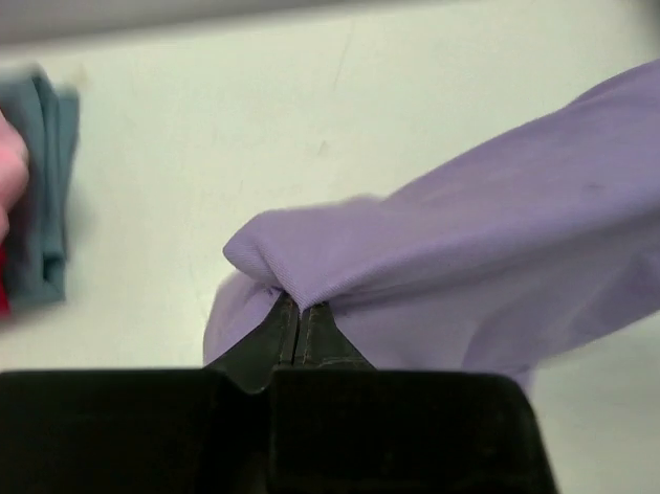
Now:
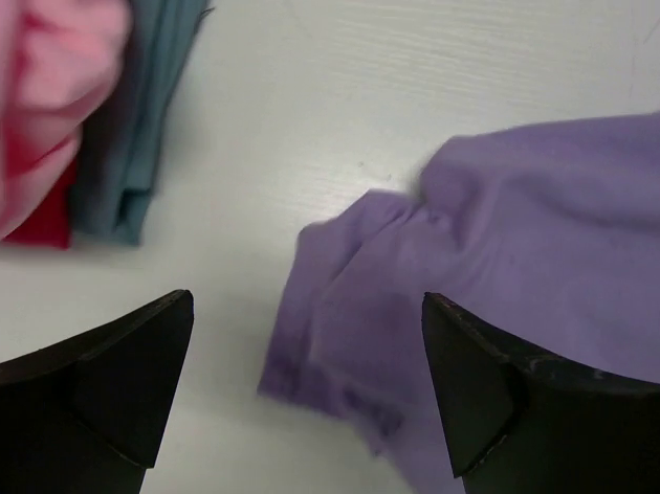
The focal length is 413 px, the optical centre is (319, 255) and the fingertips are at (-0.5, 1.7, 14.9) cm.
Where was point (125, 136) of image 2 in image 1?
[36, 219]
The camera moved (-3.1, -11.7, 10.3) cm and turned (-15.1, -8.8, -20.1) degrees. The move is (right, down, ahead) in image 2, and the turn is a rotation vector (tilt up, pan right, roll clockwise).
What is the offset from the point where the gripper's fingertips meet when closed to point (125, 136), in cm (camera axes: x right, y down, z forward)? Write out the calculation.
Match in image 1: (36, 219)
Lens distortion: small
Without the rotation = (36, 219) rotated by (15.1, 8.8, 20.1) degrees = (148, 27)
Disparity in y = 27 - 136 = -109 px
Pixels from centre = 27 - 255 = -228 px
Depth = (focal length × move down - pixels from centre × move ahead) / disparity = (413 × (-11.7) - (-228) × 10.3) / (-109) = (-4832.1 - (-2348.4)) / (-109) = -2483.7 / (-109) = 22.8 cm
Right of the camera ≈ -10.9 cm
Down from the camera ≈ -6.6 cm
From the fingertips = (right, down, depth) - fingertips = (-10.9, -6.6, 22.8) - (-0.5, 1.7, 14.9) = (-10.4, -8.3, 7.9) cm
Between the fingers? no
